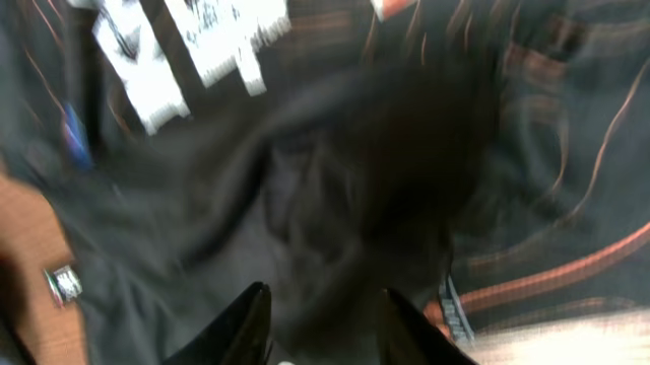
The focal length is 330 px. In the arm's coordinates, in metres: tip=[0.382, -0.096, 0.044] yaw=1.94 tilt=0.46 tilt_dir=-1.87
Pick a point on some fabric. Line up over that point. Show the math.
Fabric: at (310, 189)
Spot straight below the gripper: (364, 244)
Offset right in the image ≈ -0.025 m
Offset up in the image ≈ 0.022 m
Image right, in the arm's axes = (cos(yaw), sin(yaw)) = (cos(1.94), sin(1.94)) = (-0.361, 0.933)
Image up, in the arm's axes = (-sin(yaw), cos(yaw)) = (-0.933, -0.361)
Move = offset right × image right + offset up × image up = -0.025 × (-0.361, 0.933) + 0.022 × (-0.933, -0.361) = (-0.012, -0.031) m
New position = tip + move = (0.382, -0.096) + (-0.012, -0.031) = (0.370, -0.127) m
Distance to move = √((-0.012)² + (-0.031)²) = 0.033 m
Lined up already (within 0.02 m)? 0.033 ≥ 0.02, so no
